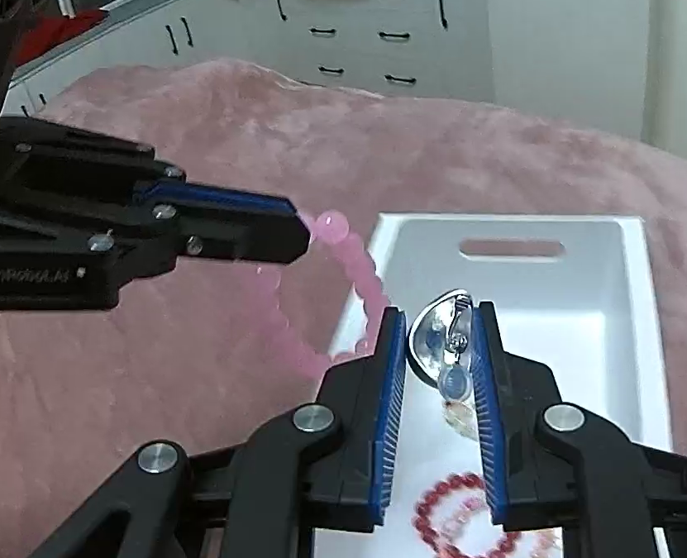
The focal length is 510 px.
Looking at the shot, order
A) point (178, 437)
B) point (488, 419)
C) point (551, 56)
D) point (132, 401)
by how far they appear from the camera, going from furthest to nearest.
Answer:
point (551, 56)
point (132, 401)
point (178, 437)
point (488, 419)

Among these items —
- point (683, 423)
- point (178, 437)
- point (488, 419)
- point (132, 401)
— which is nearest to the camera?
point (488, 419)

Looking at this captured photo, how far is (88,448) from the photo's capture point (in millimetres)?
405

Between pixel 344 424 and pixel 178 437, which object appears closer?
pixel 344 424

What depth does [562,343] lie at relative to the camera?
0.36m

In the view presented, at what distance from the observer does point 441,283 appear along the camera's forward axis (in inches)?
15.51

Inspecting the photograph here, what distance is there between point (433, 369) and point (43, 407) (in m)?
0.48

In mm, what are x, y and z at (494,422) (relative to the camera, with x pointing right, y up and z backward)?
(25, -26, -83)

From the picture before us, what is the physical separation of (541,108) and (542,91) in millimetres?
48

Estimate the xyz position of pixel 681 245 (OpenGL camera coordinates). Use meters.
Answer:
(0.292, 0.020, -0.372)

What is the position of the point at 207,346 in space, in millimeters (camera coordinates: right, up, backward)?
(-127, -65, -459)

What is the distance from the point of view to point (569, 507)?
6.7cm

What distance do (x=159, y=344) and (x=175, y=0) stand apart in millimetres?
1880

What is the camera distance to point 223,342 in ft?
1.50

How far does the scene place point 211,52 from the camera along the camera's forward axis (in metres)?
2.03

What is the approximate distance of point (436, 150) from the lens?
56.3 cm

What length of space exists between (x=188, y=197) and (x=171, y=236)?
0.03 metres

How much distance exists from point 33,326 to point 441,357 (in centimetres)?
57.2

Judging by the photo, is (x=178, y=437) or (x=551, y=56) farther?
(x=551, y=56)

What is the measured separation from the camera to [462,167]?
0.53 meters

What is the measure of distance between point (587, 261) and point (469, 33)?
4.299ft

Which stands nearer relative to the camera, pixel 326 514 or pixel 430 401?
pixel 326 514

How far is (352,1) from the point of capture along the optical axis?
1616mm
